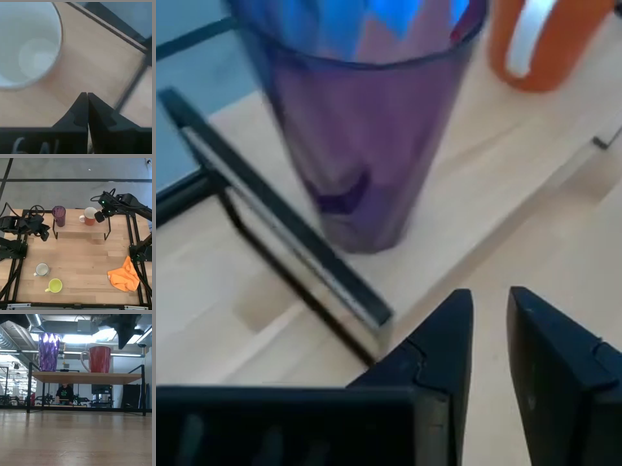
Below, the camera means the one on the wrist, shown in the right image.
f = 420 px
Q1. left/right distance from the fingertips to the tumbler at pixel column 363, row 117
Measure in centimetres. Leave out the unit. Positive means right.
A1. -4.2

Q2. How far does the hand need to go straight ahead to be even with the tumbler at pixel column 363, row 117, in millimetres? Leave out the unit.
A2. 57

